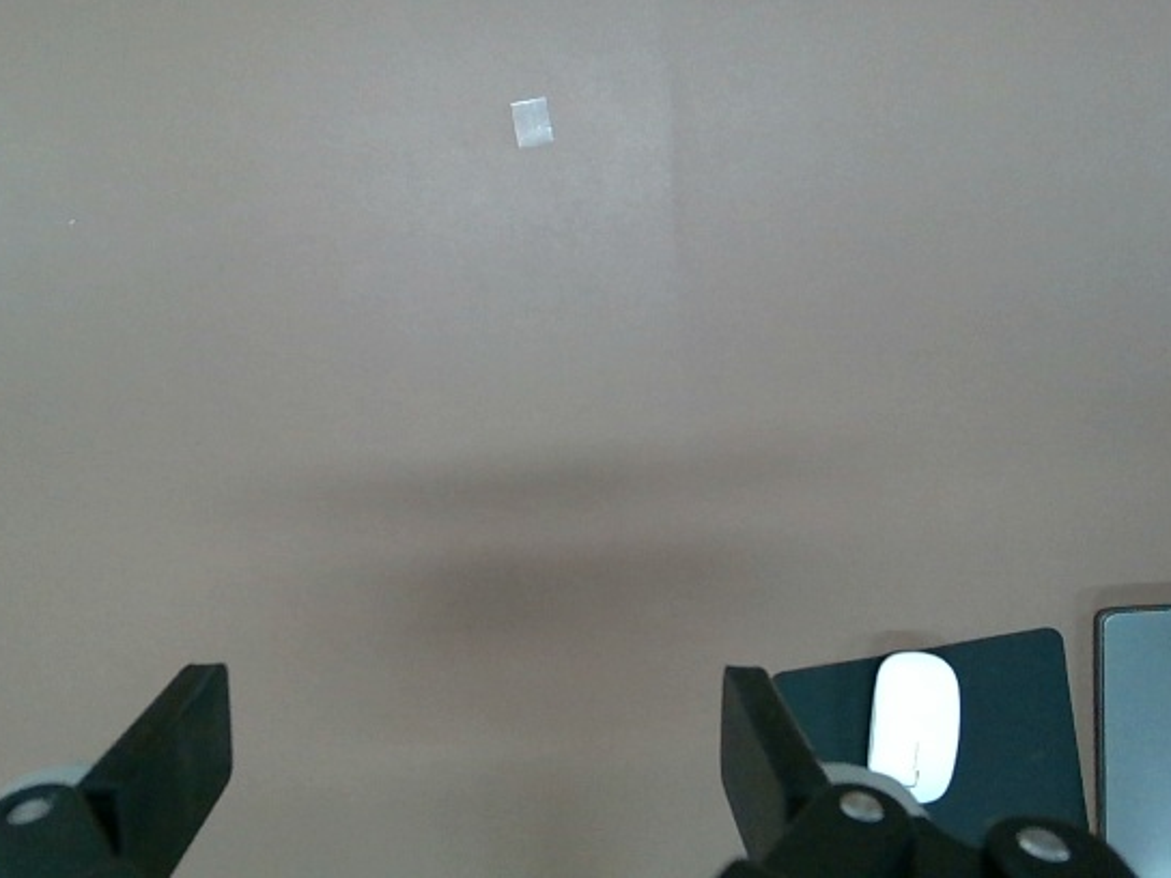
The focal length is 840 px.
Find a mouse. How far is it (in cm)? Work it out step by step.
Position in the image: (915, 717)
Edges: (870, 721), (958, 730)
Apparent span = √((958 - 870)² + (730 - 721)²) = 88 px
Actual span ≈ 5.9 cm
Depth = focal length · actual span / apparent span = 840 · 5.9 / 88 = 56.3 cm
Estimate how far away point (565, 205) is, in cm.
55.3
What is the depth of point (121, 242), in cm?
57.1
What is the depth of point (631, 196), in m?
0.550
